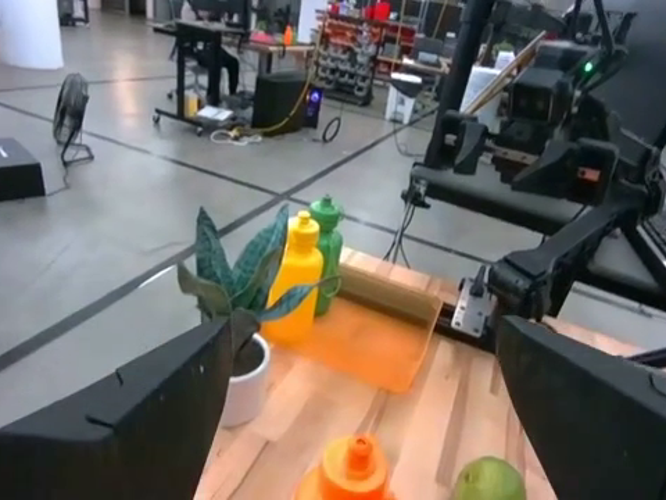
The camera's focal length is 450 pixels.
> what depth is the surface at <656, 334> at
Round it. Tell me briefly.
Roughly 2.3 metres from the viewpoint.
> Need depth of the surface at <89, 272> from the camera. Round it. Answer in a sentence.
Its depth is about 2.2 metres.
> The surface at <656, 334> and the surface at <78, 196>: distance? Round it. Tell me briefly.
Best guess: 3.4 metres.
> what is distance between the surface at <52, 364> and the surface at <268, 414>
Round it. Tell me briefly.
Straight line: 1.5 metres.
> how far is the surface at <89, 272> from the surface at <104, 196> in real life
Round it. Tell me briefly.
Around 0.9 metres.
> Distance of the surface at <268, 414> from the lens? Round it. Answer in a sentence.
The depth is 0.6 metres.
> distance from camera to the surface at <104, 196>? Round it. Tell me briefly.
Approximately 2.9 metres.
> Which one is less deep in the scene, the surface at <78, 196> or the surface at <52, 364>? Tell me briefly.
the surface at <52, 364>
